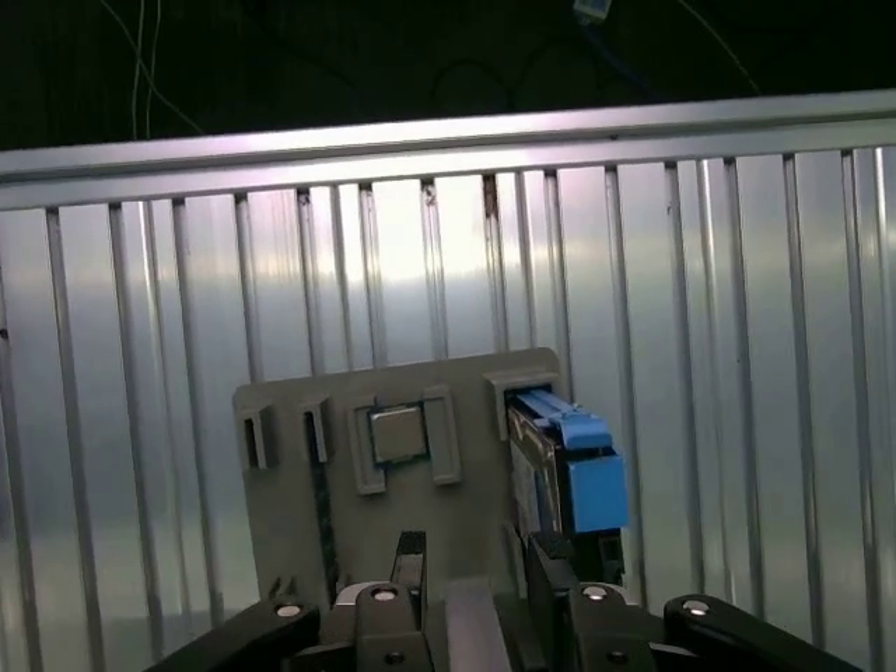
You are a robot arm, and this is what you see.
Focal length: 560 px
Which object, the disk seen at (559, 454) or the grey fixture plate seen at (286, 531), has more distance to the camera? -> The grey fixture plate
Looking at the picture, what's the actual width of the processor chip seen at (398, 436)? -> 3.3cm
